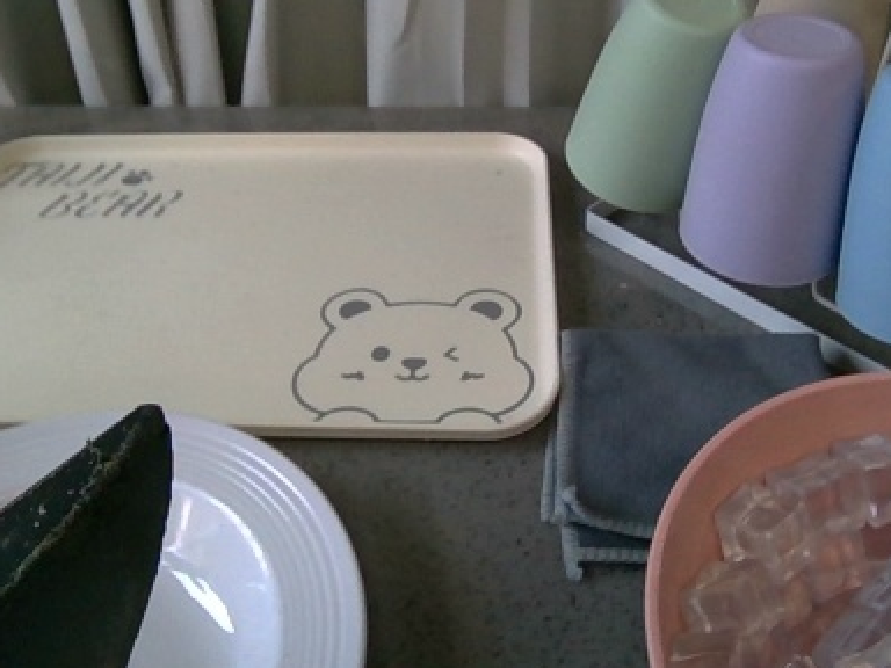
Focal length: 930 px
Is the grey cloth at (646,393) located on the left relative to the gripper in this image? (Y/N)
N.
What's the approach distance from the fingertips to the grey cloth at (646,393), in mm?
About 244mm.
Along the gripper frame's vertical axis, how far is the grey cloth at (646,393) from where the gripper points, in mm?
200mm down.
